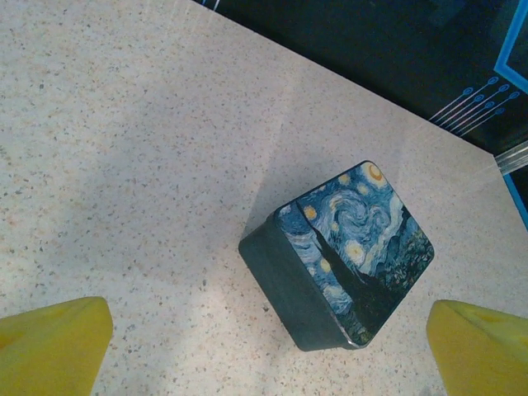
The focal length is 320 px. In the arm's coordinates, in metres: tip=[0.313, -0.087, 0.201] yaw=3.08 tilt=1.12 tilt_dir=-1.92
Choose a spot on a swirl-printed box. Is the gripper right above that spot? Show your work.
Swirl-printed box: pixel (336, 257)
Going straight down, the gripper lands at: (136, 364)
Offset right in the picture ≈ 0.132 m
Offset up in the picture ≈ 0.083 m
Picture right, in the arm's axes = (cos(yaw), sin(yaw)) = (cos(3.08), sin(3.08)) = (-0.998, 0.062)
Picture up, in the arm's axes = (-sin(yaw), cos(yaw)) = (-0.062, -0.998)
Move = offset right · picture right + offset up · picture up = 0.132 · (-0.998, 0.062) + 0.083 · (-0.062, -0.998) = (-0.137, -0.075) m
Goal = tip + move = (0.313, -0.087) + (-0.137, -0.075) = (0.176, -0.162) m
Distance to move = √((-0.137)² + (-0.075)²) = 0.156 m
Lined up (within 0.02 m)? 0.156 ≥ 0.02, so no
